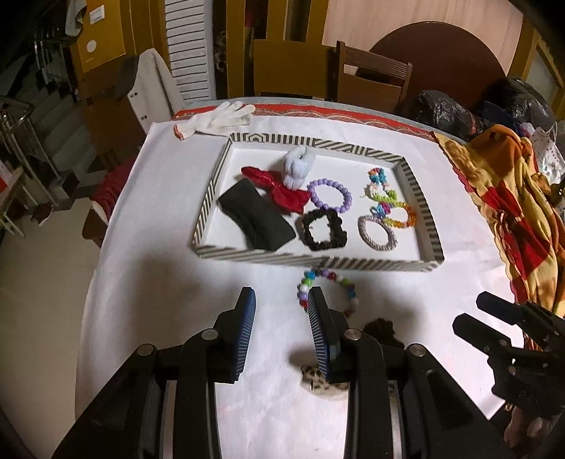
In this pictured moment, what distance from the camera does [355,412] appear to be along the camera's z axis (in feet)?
0.135

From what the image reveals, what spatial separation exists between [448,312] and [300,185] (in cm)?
29.3

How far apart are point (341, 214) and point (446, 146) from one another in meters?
0.519

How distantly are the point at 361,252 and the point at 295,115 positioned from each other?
0.369 m

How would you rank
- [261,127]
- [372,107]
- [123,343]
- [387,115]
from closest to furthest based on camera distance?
1. [123,343]
2. [261,127]
3. [387,115]
4. [372,107]

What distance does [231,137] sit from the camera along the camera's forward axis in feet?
1.140

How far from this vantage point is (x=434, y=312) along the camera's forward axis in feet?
0.767

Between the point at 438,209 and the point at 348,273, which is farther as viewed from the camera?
the point at 438,209

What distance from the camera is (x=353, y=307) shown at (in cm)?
23.4

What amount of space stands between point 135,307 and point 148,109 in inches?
34.39

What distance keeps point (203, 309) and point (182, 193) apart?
185 millimetres

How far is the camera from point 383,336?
0.201m

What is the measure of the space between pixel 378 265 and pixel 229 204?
203 millimetres

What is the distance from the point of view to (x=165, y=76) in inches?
24.91

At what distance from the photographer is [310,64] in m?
0.745

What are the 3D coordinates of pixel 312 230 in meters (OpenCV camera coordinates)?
(0.040, 0.001, 0.288)

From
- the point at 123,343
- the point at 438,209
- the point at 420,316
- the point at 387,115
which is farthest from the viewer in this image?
the point at 387,115

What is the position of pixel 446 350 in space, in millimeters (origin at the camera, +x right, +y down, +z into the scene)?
(228, 165, 202)

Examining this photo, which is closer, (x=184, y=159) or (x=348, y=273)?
(x=348, y=273)

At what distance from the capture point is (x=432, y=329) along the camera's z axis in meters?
0.220

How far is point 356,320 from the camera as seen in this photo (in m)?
0.227

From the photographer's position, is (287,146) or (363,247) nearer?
(363,247)

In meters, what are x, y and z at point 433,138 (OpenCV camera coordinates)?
(0.477, -0.294, 0.525)
